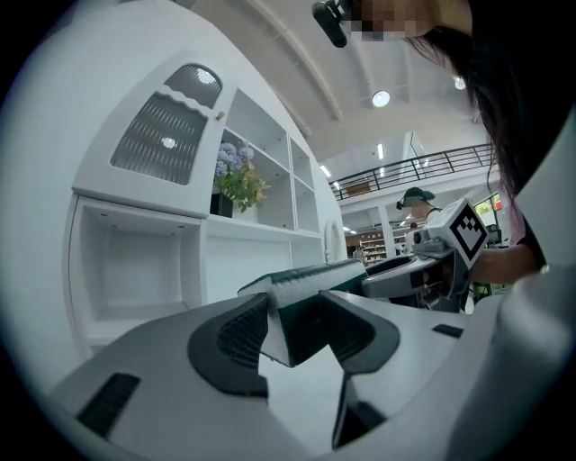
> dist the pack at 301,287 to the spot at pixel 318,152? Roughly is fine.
Roughly 5.80 m.
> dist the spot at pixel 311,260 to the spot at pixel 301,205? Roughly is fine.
Roughly 0.38 m.
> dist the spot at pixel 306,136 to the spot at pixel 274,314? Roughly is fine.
Roughly 6.03 m.
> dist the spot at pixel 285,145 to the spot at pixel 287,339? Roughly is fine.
Roughly 0.87 m.
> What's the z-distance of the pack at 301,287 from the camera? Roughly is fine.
Close to 0.10 m.
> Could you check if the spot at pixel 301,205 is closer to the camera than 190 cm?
yes
